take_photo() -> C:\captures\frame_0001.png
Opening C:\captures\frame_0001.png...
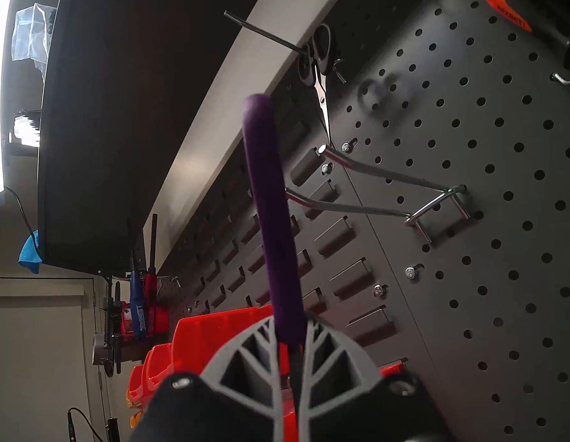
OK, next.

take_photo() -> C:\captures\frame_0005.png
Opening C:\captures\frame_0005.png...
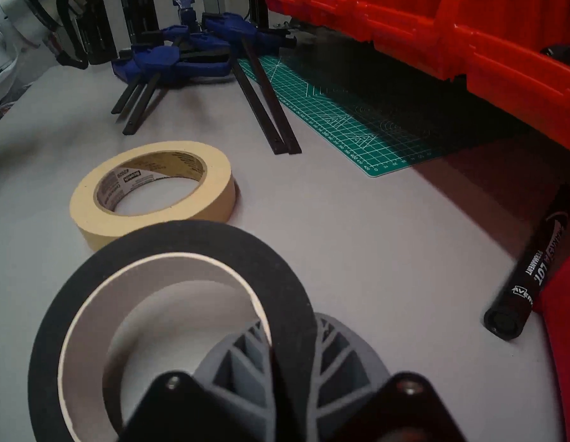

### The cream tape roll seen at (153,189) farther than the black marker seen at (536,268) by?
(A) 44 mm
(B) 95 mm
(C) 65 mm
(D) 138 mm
B

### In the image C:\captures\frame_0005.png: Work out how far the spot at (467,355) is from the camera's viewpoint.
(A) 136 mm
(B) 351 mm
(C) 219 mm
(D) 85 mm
A

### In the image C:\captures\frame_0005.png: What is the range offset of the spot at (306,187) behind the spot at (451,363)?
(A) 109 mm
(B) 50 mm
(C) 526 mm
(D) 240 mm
A

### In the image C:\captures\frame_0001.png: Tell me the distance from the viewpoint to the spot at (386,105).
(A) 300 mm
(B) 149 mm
A

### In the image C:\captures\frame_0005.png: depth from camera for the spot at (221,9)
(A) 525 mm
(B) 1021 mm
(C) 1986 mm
C

